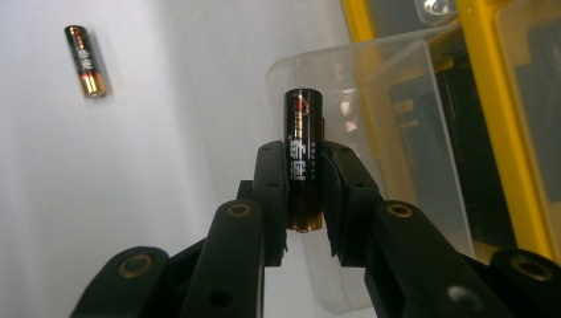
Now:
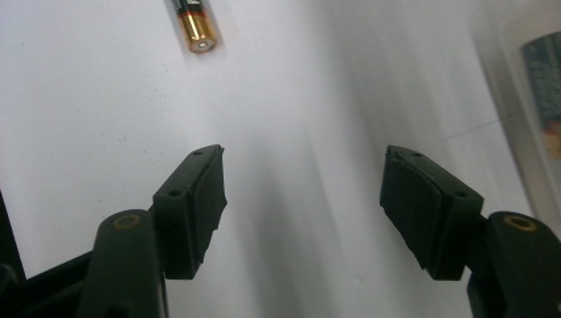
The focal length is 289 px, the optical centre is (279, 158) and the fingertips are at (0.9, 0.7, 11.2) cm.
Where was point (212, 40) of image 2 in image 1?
[102, 92]
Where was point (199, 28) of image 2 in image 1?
[92, 85]
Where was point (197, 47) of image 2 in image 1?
[92, 96]
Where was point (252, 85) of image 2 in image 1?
[131, 121]
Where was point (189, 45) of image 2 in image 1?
[86, 95]
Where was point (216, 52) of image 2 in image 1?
[106, 97]
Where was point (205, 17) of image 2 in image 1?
[97, 77]
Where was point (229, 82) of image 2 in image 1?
[115, 119]
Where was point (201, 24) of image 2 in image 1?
[94, 82]
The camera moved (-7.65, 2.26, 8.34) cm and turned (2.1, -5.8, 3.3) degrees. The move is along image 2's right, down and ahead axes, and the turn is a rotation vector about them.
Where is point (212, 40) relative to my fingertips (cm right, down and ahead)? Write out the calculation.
Same point in image 1: (102, 92)
Lens distortion: small
With the camera's turn undone = (102, 92) rotated by (-2.1, 5.8, -3.3) degrees = (138, 115)
Disparity in y = 115 - 40 = 75 px
Pixels from centre = 115 - 158 = -43 px
Depth = (focal length · move down - pixels from centre · move ahead) / disparity = (289 · 2.26 - (-43) · 8.34) / 75 = (653.14 - (-358.62)) / 75 = 1011.76 / 75 = 13.5 cm
Right of the camera = (x - centre x) · depth / focal length = (212 - 279) · 13.5 / 289 = -3.1 cm
Down from the camera = (y - centre y) · depth / focal length = (40 - 158) · 13.5 / 289 = -5.5 cm
From the fingertips = (right, down, depth) - fingertips = (-3.1, -5.5, 13.5) - (0.9, 0.7, 11.2) = (-4.0, -6.2, 2.3) cm
Is that point where the fingertips would close? no
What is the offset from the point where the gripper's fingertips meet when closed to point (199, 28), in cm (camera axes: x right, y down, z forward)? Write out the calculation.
Same point in image 1: (92, 85)
Lens distortion: small
With the camera's turn undone = (92, 85) rotated by (-2.1, 5.8, -3.3) degrees = (129, 109)
Disparity in y = 109 - 28 = 81 px
Pixels from centre = 109 - 158 = -49 px
Depth = (focal length · move down - pixels from centre · move ahead) / disparity = (289 · 2.26 - (-49) · 8.34) / 81 = (653.14 - (-408.66)) / 81 = 1061.8 / 81 = 13.1 cm
Right of the camera = (x - centre x) · depth / focal length = (199 - 279) · 13.1 / 289 = -3.6 cm
Down from the camera = (y - centre y) · depth / focal length = (28 - 158) · 13.1 / 289 = -5.9 cm
From the fingertips = (right, down, depth) - fingertips = (-3.6, -5.9, 13.1) - (0.9, 0.7, 11.2) = (-4.5, -6.6, 1.9) cm
Is that point where the fingertips would close? no
